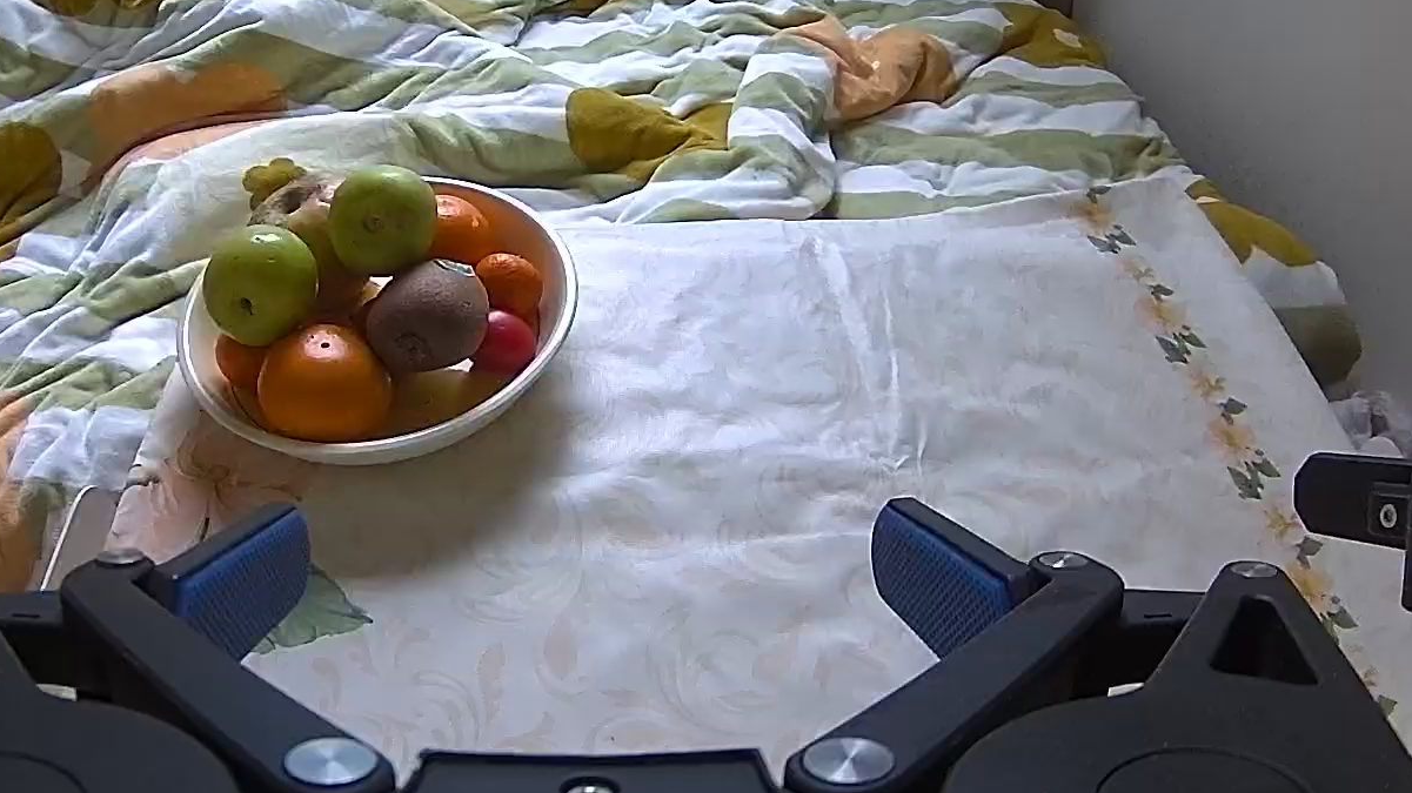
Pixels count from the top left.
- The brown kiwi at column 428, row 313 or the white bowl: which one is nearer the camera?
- The brown kiwi
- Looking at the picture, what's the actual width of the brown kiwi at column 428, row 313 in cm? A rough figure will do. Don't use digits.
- Five centimetres
